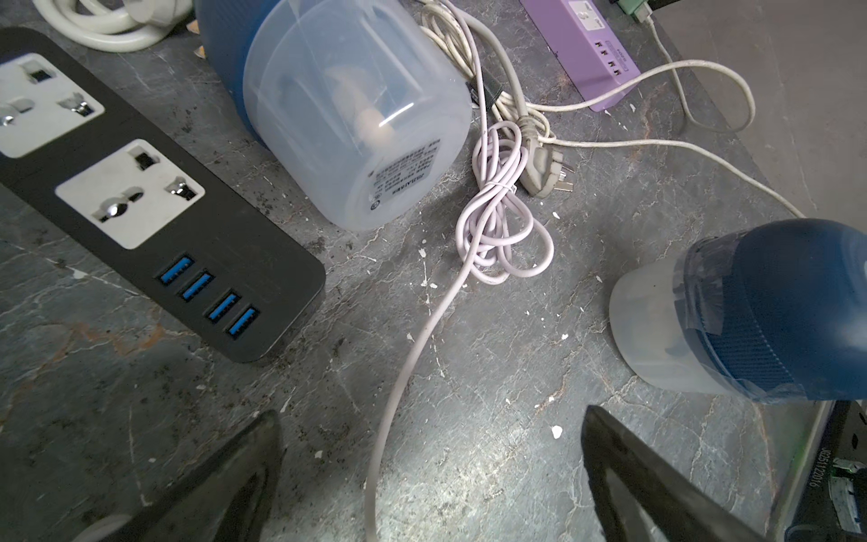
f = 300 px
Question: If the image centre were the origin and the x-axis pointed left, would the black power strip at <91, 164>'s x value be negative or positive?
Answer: positive

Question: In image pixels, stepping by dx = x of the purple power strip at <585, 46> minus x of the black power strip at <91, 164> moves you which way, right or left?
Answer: right

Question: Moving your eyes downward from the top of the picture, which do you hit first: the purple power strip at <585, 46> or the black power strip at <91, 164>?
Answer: the purple power strip

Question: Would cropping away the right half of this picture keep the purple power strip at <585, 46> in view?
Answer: no

